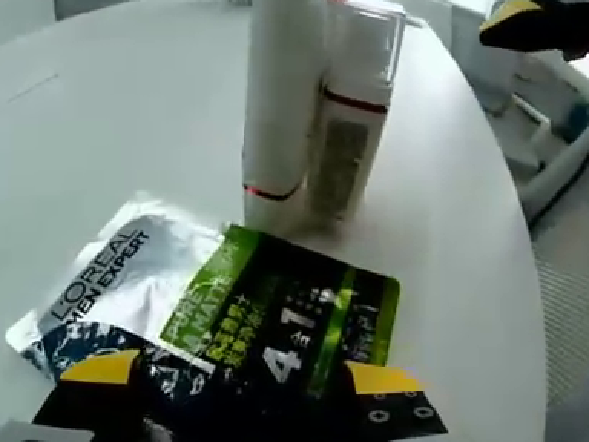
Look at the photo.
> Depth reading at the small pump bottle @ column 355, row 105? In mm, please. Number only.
124
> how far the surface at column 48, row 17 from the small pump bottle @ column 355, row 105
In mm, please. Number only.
3075
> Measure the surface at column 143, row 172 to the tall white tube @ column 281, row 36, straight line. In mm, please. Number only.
142
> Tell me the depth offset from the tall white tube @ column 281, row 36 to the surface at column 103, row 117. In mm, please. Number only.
147
